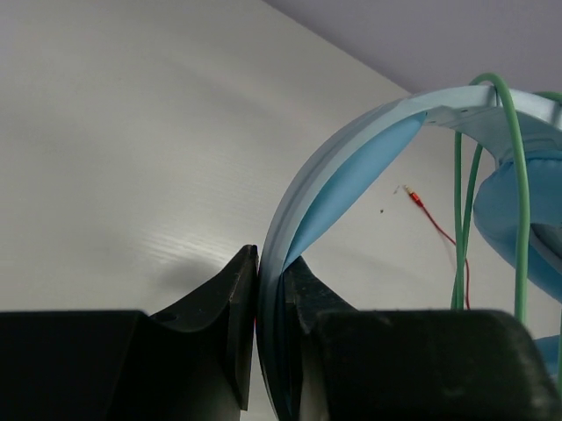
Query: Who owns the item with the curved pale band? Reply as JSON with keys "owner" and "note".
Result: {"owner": null, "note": "Can't tell from the photo."}
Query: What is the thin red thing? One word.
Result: Cable
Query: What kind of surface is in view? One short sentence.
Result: It is a plain, pale, slightly shiny flat surface.
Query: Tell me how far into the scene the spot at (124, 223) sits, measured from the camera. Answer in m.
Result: ~0.280 meters
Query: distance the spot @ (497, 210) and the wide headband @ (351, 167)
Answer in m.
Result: ~0.095 meters
